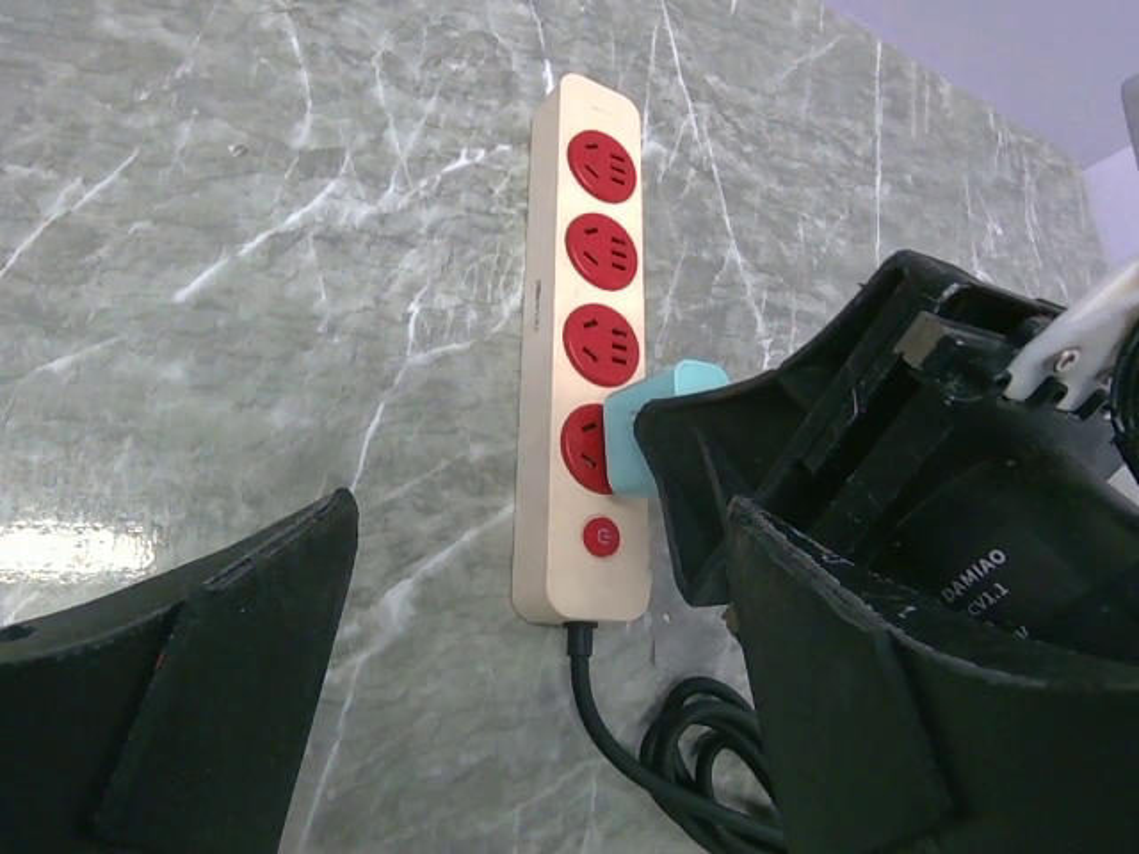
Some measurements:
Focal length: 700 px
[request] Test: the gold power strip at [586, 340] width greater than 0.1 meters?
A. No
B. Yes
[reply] A
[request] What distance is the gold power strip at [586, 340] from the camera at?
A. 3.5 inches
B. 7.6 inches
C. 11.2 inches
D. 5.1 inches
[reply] C
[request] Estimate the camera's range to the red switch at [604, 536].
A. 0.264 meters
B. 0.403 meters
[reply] A
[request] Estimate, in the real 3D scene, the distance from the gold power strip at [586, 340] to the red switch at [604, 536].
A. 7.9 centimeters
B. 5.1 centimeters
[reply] A
